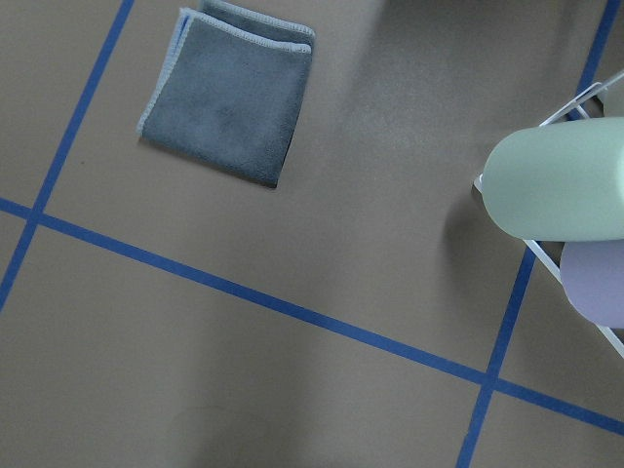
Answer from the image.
1. What's the camera depth reading for the surface at (273, 53)? Answer in a sentence.
The estimated depth of the surface at (273, 53) from the camera is 383 millimetres.
2. The surface at (285, 178) — depth? Answer in a sentence.
The surface at (285, 178) lies at roughly 379 millimetres from the camera.
3. Tell me the distance between the camera and the surface at (327, 123). Answer in a sentence.
The image puts the surface at (327, 123) at a depth of 383 millimetres.
4. Estimate the distance that separates the surface at (327, 123) and the surface at (504, 280). Answer in a sentence.
The surface at (327, 123) and the surface at (504, 280) sit about 195 millimetres from each other.
5. How far is the surface at (340, 305) from where the picture was taken? Answer in a sentence.
In camera coordinates, the surface at (340, 305) has a depth of 367 millimetres.
